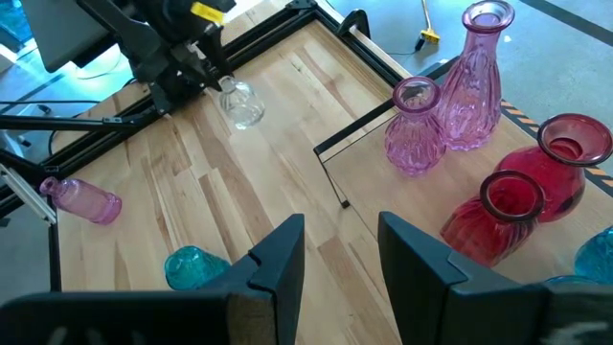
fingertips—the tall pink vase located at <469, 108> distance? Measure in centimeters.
~24.3 cm.
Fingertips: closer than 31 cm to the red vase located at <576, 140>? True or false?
True.
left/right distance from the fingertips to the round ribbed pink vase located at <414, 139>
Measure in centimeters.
8.5 cm right.
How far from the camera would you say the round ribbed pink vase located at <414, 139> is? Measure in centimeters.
~29.3 cm.
